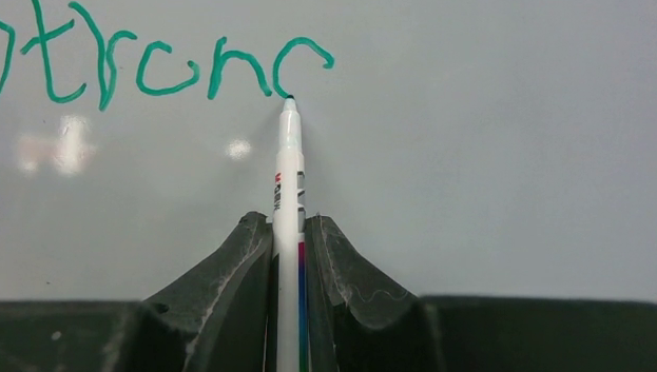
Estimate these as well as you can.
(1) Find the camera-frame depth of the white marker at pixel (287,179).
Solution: 0.140m.
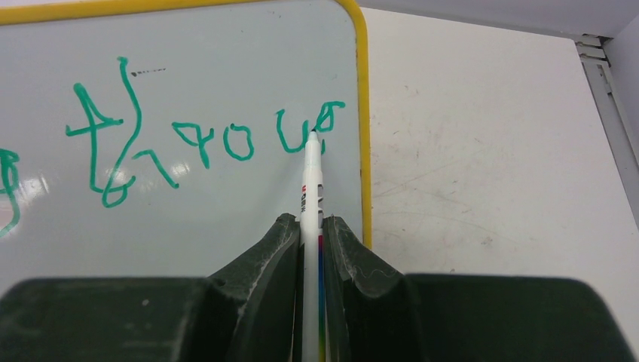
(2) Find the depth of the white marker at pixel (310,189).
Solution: 0.142m.
